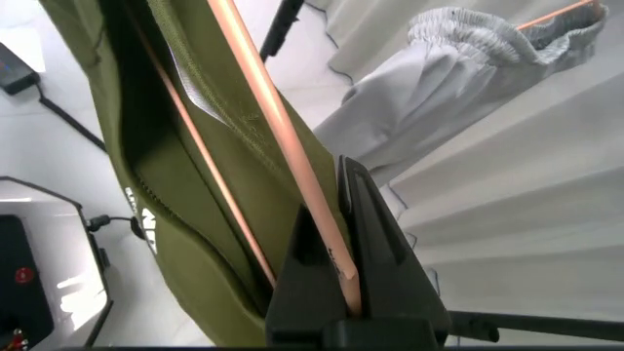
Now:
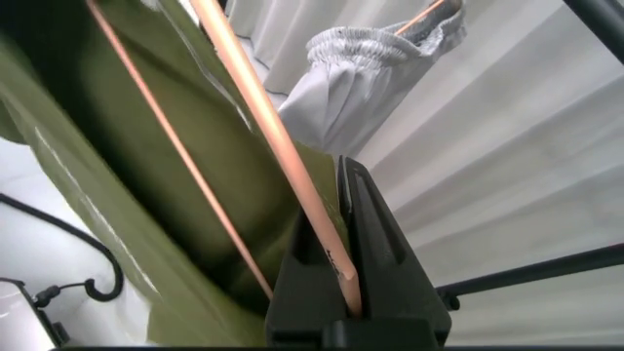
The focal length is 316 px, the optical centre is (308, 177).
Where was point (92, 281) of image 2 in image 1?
[136, 219]
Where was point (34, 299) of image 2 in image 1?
[88, 223]
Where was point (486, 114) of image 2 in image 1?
[568, 138]
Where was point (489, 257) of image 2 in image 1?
[530, 290]
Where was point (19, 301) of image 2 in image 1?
[75, 222]
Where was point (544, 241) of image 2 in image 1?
[601, 289]
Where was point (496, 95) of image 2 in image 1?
[588, 119]
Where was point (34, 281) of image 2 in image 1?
[90, 206]
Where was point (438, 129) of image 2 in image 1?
[507, 143]
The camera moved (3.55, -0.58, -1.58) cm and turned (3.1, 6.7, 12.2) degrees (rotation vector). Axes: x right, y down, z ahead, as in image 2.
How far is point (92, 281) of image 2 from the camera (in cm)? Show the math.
Same point in image 1: (136, 219)
Lens distortion: small
Corrected for the turn = (136, 219) rotated by (-3.1, -6.7, -12.2) degrees = (99, 283)
Disparity in x = 99 - 92 = 7 px, too small to triangulate
Depth by eye: about 90.5 cm
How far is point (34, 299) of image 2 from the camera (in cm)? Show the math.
Same point in image 1: (88, 223)
Lens distortion: small
Corrected for the turn = (88, 223) rotated by (-3.1, -6.7, -12.2) degrees = (43, 301)
Disparity in x = 43 - 34 = 9 px, too small to triangulate
Depth by eye: about 68.9 cm
